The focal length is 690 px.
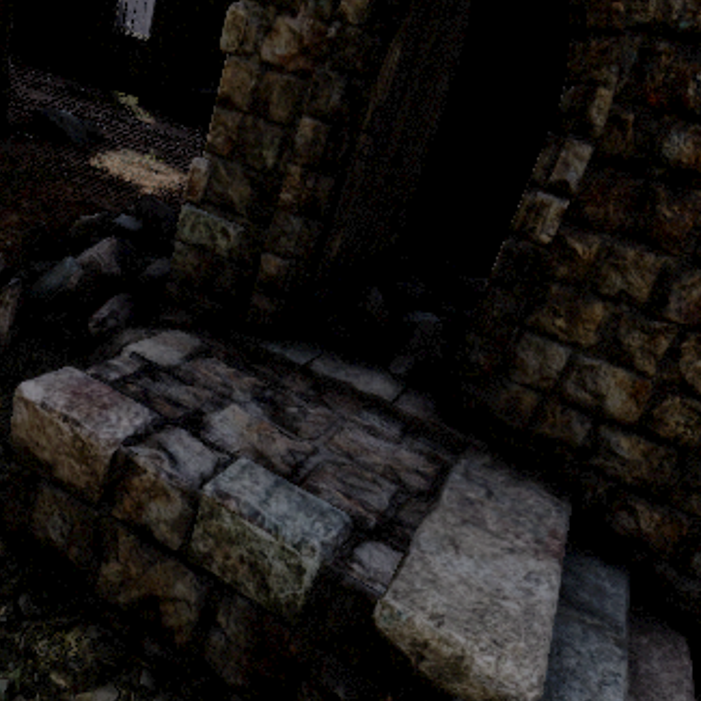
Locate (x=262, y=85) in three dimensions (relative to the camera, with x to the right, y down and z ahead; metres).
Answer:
(-0.76, -2.21, 5.65)

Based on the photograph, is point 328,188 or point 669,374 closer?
point 669,374

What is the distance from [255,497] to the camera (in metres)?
3.96

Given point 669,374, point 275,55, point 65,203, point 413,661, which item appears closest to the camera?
point 413,661

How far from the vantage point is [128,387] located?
15.7 ft

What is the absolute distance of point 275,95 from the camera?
5.64 meters

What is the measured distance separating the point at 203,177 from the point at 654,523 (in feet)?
14.7

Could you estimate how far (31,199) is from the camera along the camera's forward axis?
27.1 ft

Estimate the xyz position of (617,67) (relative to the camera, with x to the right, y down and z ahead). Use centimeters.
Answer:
(169, -185, 480)

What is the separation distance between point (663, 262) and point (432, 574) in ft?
8.84

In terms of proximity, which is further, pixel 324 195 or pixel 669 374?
pixel 324 195

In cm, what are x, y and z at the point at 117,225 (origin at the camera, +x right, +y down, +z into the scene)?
(-273, -146, 768)

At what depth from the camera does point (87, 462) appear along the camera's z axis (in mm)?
4134

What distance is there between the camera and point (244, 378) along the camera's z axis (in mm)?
5550

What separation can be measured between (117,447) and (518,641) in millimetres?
2461

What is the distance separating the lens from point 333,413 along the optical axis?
18.1 ft

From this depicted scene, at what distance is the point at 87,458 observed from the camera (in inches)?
162

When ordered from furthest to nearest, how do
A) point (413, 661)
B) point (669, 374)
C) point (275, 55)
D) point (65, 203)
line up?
1. point (65, 203)
2. point (275, 55)
3. point (669, 374)
4. point (413, 661)

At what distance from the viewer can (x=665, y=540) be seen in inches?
216

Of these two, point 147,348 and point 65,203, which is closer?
point 147,348

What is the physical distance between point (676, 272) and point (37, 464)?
446 centimetres

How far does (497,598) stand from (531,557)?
589mm

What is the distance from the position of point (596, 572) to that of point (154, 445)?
10.6 ft
